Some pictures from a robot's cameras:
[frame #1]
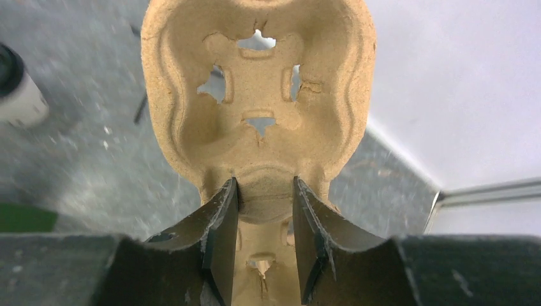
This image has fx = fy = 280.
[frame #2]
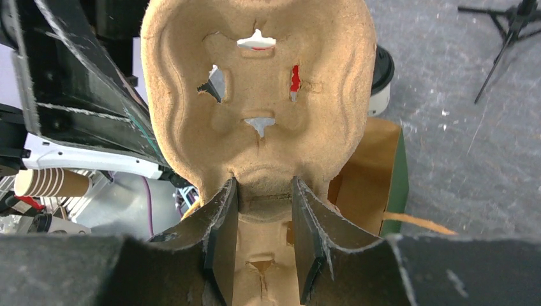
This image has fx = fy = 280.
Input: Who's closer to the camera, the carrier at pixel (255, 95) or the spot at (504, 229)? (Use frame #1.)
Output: The carrier at pixel (255, 95)
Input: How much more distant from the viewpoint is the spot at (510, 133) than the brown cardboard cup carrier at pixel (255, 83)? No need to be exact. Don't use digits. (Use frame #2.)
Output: Twenty-four centimetres
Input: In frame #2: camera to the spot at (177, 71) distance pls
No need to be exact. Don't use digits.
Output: Twelve centimetres
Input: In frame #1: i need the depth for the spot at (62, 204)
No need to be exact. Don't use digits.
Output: Forty-one centimetres
